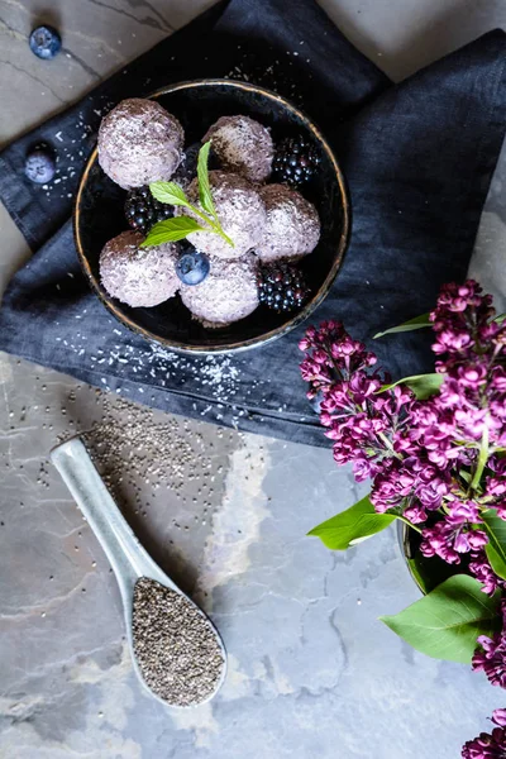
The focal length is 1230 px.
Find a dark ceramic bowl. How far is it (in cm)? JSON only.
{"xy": [195, 123], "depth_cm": 56.7}
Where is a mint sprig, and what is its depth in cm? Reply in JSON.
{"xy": [181, 200], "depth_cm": 51.0}
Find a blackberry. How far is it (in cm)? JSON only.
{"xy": [295, 161], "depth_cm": 55.0}
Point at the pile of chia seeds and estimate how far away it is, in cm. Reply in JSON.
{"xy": [175, 645], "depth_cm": 61.8}
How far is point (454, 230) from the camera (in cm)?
58.3
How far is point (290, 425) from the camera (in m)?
0.60
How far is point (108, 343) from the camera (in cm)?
59.8
